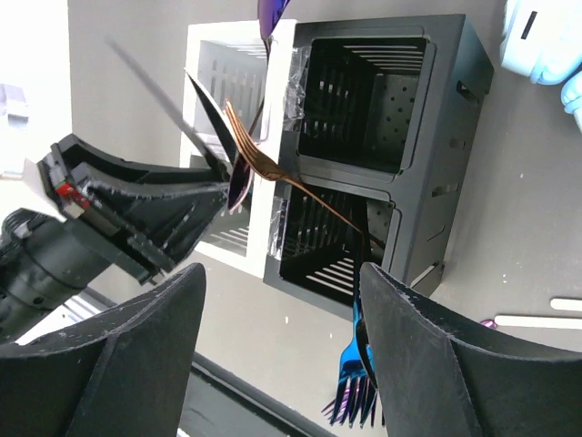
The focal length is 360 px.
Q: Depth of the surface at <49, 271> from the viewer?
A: The depth is 8.9 inches.
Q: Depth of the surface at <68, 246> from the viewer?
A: The depth is 8.9 inches.
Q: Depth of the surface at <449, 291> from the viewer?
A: The depth is 12.8 inches.
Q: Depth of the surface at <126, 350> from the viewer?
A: The depth is 2.9 inches.
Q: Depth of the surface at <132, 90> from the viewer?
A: The depth is 22.2 inches.
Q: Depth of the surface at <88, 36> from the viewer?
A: The depth is 24.3 inches.
